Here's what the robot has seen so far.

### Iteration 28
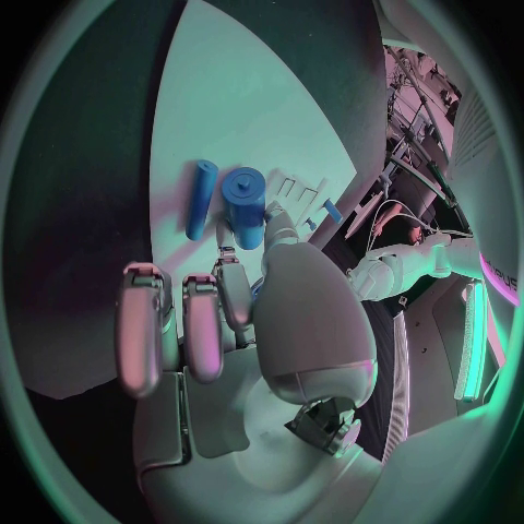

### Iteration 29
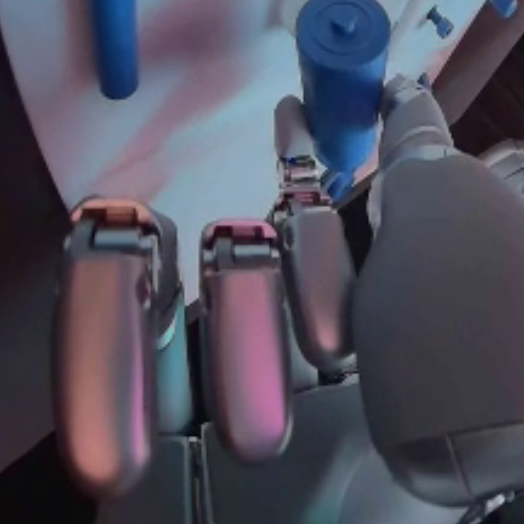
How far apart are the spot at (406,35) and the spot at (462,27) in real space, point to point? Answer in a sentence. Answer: The distance is about 12.3 cm.
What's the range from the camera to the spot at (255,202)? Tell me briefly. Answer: 28.0 cm from the camera.
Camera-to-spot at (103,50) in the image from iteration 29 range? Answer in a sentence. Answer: The camera is 9.1 cm from the spot at (103,50) in the image from iteration 29.
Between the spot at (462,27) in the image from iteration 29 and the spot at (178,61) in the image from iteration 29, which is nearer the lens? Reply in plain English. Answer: Looks like the spot at (178,61) in the image from iteration 29.
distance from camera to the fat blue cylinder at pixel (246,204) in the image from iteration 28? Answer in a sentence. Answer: The camera is 10.2 cm from the fat blue cylinder at pixel (246,204) in the image from iteration 28.
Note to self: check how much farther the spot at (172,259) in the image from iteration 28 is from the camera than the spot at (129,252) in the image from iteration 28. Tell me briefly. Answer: 3.5 cm, approximately.
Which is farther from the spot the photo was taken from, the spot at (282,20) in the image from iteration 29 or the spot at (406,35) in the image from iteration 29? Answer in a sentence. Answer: The spot at (406,35) in the image from iteration 29, it's more distant.
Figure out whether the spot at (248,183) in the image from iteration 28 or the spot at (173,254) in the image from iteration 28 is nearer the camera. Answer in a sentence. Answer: The spot at (248,183) in the image from iteration 28 is closest.
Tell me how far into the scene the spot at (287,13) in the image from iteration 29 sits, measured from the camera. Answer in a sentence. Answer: The depth is 13.4 cm.
